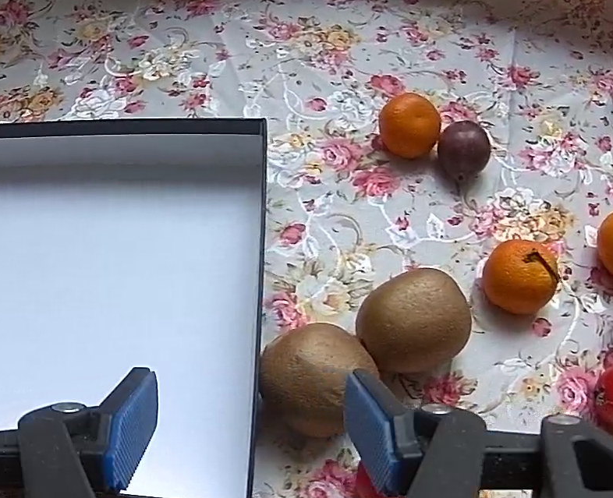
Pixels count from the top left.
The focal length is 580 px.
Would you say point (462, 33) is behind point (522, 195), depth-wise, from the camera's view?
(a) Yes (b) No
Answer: a
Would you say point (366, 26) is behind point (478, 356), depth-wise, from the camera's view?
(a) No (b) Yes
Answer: b
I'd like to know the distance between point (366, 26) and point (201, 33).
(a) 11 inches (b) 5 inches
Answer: b
